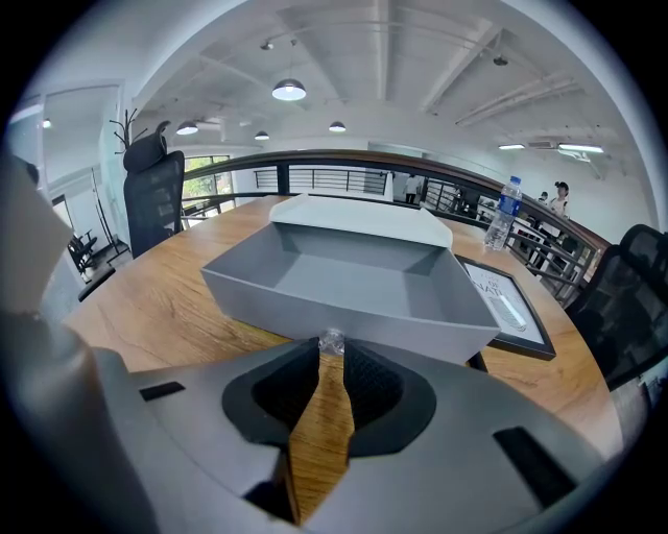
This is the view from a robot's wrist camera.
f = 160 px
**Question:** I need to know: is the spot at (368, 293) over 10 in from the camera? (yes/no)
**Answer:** No

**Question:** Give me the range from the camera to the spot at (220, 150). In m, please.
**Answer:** 4.349

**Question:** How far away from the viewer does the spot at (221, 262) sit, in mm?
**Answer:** 126

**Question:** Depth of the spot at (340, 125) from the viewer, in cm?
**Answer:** 401.1

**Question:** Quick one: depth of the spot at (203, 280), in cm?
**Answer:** 19.3

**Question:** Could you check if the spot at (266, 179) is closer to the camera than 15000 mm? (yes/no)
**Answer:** Yes

